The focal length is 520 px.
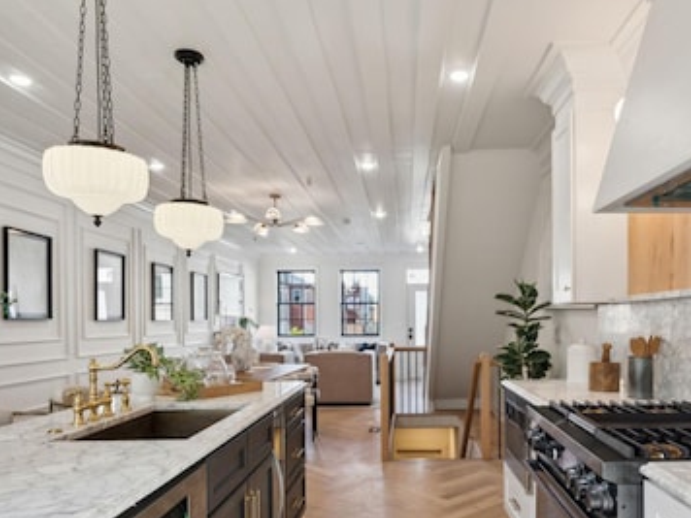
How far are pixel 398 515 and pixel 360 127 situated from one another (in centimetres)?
294

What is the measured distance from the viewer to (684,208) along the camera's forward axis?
2.01 meters

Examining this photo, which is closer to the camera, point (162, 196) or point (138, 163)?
point (138, 163)

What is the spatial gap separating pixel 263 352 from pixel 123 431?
24.0 ft

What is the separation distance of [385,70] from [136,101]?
1860 mm

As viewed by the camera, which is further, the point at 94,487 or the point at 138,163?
the point at 138,163

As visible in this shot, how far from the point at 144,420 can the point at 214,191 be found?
4.49 metres

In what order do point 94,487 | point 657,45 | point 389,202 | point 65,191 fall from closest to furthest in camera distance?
point 94,487 < point 657,45 < point 65,191 < point 389,202

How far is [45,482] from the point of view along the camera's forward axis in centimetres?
132

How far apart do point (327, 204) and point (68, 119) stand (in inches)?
130

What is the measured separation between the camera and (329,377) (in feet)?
25.3

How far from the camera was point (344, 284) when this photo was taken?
12313 millimetres

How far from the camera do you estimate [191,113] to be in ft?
13.9

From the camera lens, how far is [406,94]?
3.65 m

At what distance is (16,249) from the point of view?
5.04 meters

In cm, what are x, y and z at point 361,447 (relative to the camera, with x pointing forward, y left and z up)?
(518, -19, -195)

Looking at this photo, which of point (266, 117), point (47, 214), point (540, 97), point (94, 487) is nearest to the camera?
point (94, 487)

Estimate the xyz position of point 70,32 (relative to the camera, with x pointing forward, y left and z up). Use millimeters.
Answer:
(3177, 1436, 1191)

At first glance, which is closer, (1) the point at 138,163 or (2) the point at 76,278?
(1) the point at 138,163

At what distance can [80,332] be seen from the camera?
597 centimetres

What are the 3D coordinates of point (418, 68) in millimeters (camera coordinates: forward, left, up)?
(3272, -469, 1140)

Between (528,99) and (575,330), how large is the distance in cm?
175

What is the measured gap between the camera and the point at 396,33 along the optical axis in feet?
9.58
